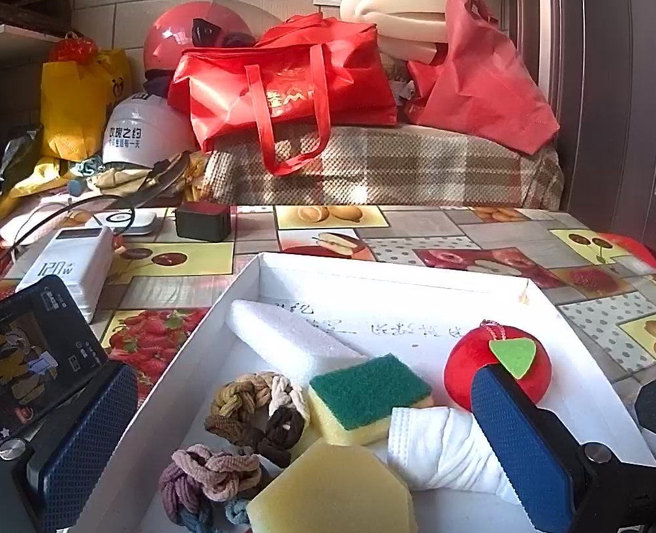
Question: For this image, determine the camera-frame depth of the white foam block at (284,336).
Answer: Measured from the camera, the white foam block at (284,336) is 23.6cm away.

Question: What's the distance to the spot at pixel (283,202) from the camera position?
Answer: The camera is separated from the spot at pixel (283,202) by 74.0cm.

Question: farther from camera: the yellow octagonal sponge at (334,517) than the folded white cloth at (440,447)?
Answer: Nope.

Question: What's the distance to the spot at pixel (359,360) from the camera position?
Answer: In camera coordinates, the spot at pixel (359,360) has a depth of 23.2cm.

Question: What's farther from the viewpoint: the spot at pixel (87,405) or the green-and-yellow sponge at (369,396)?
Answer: Of the pair the spot at pixel (87,405) and the green-and-yellow sponge at (369,396), the one farther out is the green-and-yellow sponge at (369,396).

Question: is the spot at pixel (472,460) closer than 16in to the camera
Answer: Yep.

